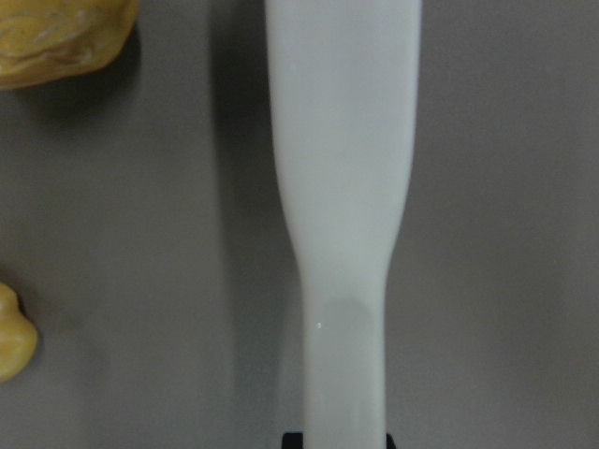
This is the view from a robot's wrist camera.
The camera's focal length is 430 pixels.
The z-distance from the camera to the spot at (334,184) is 11.1 cm.
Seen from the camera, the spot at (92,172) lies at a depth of 20.9 cm.
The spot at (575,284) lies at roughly 23.6 cm from the camera.
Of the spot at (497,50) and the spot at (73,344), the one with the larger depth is the spot at (73,344).
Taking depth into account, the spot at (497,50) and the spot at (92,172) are 20.1 cm apart.
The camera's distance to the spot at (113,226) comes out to 21.7 cm.
